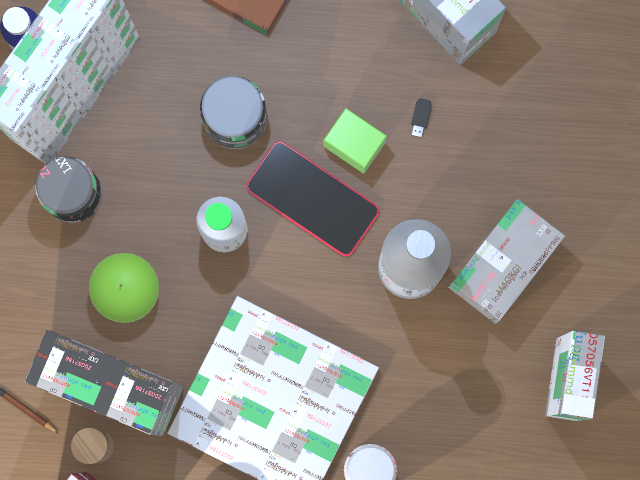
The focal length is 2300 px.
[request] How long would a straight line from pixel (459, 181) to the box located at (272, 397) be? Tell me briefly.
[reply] 0.34 m
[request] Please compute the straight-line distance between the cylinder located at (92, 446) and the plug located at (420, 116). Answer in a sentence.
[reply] I'd say 0.55 m.
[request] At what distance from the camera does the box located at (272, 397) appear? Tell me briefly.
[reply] Around 2.69 m.
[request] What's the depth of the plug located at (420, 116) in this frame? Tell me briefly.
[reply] Approximately 2.73 m.
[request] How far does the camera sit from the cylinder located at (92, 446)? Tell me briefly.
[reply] Approximately 2.62 m.
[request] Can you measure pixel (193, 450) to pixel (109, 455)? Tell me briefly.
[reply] About 0.10 m.
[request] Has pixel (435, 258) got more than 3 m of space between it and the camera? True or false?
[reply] false
